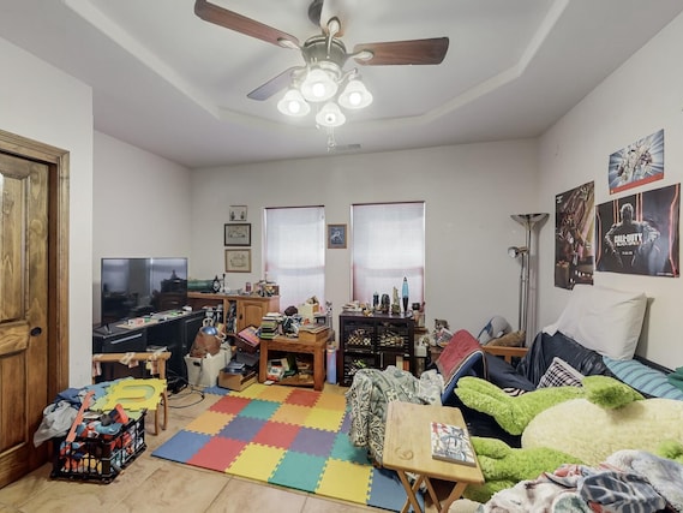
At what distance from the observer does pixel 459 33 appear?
187 cm

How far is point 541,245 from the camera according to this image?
328 centimetres

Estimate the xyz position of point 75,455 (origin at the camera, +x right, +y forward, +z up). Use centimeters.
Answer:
(-164, 183, -122)

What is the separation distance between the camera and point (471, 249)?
11.7 feet

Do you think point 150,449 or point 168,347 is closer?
point 150,449

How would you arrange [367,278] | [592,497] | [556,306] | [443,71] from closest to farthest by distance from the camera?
[592,497]
[443,71]
[556,306]
[367,278]

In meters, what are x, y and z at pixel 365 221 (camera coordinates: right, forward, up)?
(0.28, 3.84, 0.43)

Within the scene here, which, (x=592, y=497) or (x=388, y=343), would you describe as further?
(x=388, y=343)

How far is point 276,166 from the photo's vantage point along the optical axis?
4.06m

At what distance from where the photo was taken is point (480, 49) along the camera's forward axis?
2.03m

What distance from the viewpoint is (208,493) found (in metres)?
1.78

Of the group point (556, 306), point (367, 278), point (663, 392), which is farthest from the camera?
point (367, 278)

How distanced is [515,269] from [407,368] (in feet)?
5.16

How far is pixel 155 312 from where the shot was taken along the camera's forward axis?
321cm

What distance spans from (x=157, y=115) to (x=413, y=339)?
3.18 metres

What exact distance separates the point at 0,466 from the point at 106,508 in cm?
76

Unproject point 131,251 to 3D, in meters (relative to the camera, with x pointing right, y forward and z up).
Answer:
(-2.35, 3.36, 0.05)

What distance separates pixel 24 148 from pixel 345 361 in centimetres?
306

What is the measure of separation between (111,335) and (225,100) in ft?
7.23

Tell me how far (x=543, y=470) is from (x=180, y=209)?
440 cm

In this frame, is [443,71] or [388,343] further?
[388,343]

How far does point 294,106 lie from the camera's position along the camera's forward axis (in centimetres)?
182

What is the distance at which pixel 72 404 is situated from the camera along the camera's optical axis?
1.94 metres
